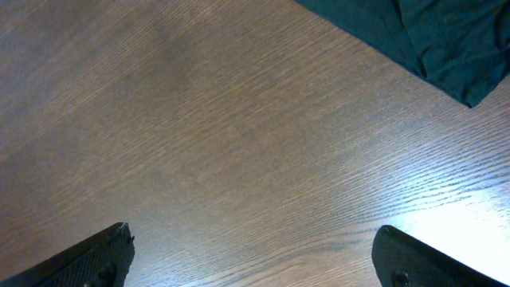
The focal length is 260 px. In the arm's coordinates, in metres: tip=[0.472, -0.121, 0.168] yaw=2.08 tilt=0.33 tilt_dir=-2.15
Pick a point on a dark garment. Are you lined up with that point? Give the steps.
Dark garment: at (443, 37)
Spot straight below the gripper: (280, 153)
Offset right in the image ≈ 0.140 m
Offset up in the image ≈ 0.110 m
Image right, in the arm's axes = (cos(yaw), sin(yaw)) = (cos(2.08), sin(2.08)) = (-0.487, 0.873)
Image up, in the arm's axes = (-sin(yaw), cos(yaw)) = (-0.873, -0.487)
Move = offset right * image right + offset up * image up = 0.140 * (-0.487, 0.873) + 0.110 * (-0.873, -0.487) = (-0.164, 0.069) m
Goal = tip + move = (0.472, -0.121) + (-0.164, 0.069) = (0.308, -0.052) m
Distance to move = sqrt((-0.164)^2 + 0.069^2) = 0.178 m
Lined up (within 0.02 m)? 0.178 >= 0.02, so no
